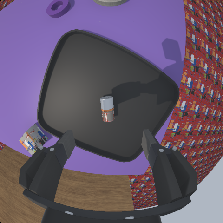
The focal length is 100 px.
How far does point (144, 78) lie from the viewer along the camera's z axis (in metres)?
0.199

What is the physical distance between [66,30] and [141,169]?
1.597ft

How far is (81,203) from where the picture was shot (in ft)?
1.107

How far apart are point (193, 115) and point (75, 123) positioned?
1430mm

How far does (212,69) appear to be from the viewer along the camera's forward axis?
77.5cm

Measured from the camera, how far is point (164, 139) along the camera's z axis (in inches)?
44.86

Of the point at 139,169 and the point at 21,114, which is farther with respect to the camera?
the point at 139,169

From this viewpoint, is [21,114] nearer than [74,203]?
Yes

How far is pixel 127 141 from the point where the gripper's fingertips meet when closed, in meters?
0.151

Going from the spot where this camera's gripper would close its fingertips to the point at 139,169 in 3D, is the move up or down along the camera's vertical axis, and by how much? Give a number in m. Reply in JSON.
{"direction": "down", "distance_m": 0.184}

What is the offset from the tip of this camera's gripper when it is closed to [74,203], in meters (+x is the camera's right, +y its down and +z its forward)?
(-0.191, 0.438, 0.204)

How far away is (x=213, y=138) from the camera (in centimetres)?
124.4

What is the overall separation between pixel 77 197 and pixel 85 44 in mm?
644

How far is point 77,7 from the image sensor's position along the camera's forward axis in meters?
0.131

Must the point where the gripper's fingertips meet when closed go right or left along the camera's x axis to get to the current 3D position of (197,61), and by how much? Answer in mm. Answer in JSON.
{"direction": "right", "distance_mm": 1049}

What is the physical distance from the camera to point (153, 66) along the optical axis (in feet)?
0.573

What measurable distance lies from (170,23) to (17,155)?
110.0 cm

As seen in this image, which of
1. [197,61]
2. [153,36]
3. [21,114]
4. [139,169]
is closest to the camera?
[153,36]

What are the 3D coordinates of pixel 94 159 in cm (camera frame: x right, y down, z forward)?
(-5.7, 15.3, 28.8)

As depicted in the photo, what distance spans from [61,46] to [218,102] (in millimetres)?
2089

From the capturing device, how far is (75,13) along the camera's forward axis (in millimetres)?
139

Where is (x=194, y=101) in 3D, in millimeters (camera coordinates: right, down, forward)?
(1056, -135, 948)

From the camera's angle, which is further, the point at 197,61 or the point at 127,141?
the point at 197,61

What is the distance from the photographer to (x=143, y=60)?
0.559 feet

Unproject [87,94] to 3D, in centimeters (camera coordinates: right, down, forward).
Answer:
(-5.4, -3.7, 21.1)

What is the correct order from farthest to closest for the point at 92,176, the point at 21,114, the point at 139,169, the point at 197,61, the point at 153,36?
the point at 197,61 → the point at 92,176 → the point at 139,169 → the point at 21,114 → the point at 153,36

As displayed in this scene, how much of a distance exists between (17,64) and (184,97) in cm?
135.6
